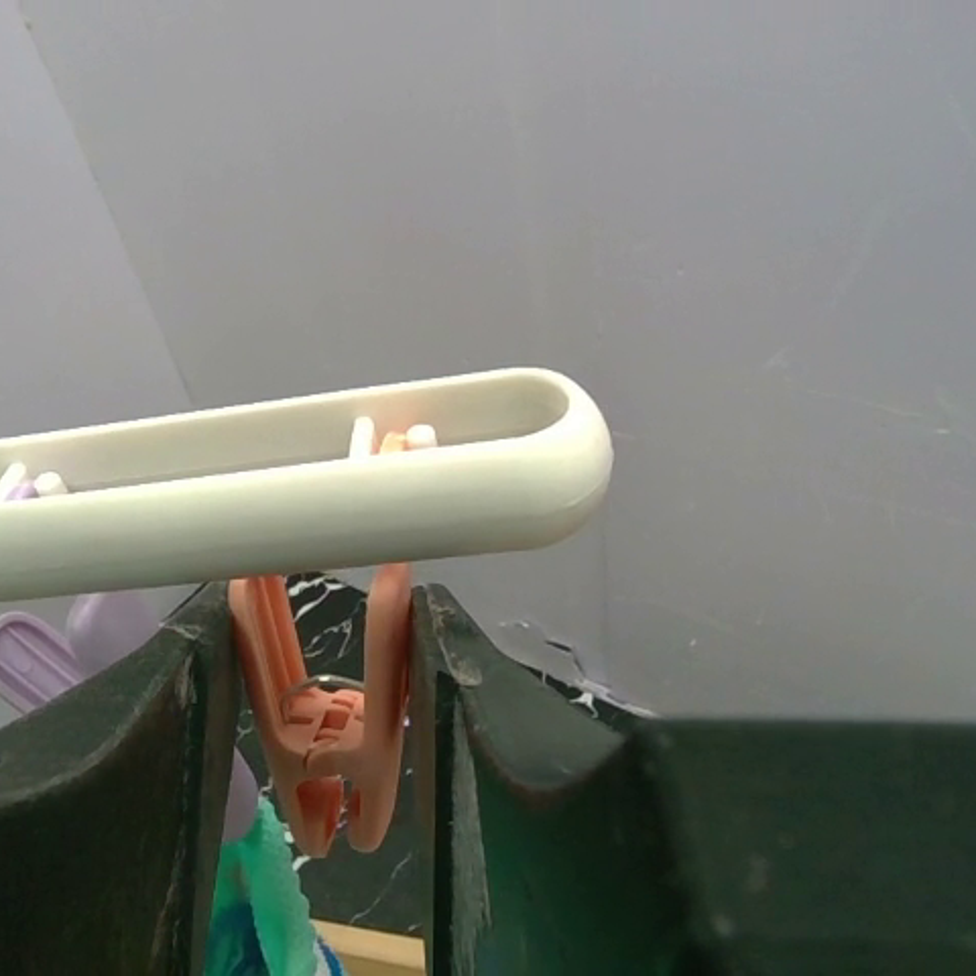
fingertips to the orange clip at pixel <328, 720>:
2.0 cm
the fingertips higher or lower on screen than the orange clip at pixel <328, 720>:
higher
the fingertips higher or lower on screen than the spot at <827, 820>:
higher
